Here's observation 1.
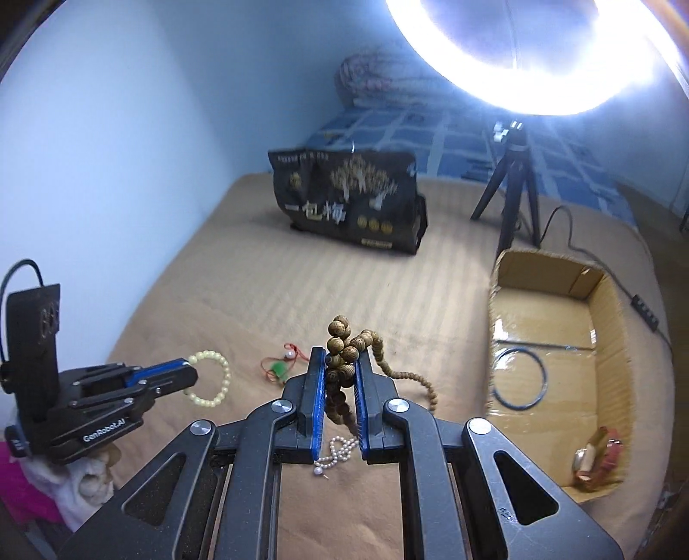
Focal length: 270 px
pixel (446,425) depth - 2.8 inches
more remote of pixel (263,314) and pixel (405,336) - pixel (263,314)
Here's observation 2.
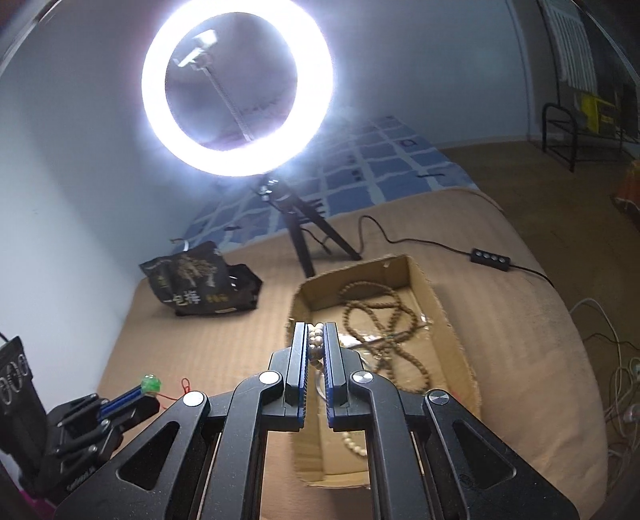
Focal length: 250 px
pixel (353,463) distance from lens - 7.7 inches
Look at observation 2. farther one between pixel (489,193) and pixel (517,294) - pixel (489,193)
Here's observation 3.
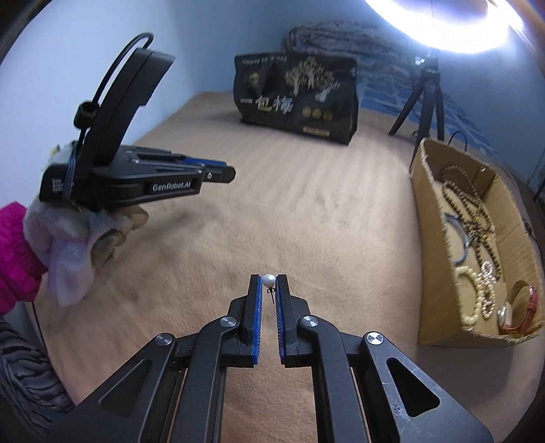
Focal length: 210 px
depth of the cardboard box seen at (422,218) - 7.4 inches
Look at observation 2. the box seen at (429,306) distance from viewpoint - 10.8 inches
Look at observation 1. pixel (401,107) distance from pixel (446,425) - 42.6 inches
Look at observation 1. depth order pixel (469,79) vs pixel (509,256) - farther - pixel (509,256)
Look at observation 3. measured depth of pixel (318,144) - 12.5 inches
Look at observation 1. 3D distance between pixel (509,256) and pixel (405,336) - 6.0 inches
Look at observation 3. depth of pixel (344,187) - 9.8 inches
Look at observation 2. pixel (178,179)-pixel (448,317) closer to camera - pixel (448,317)
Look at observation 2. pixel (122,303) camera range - 22.5 inches
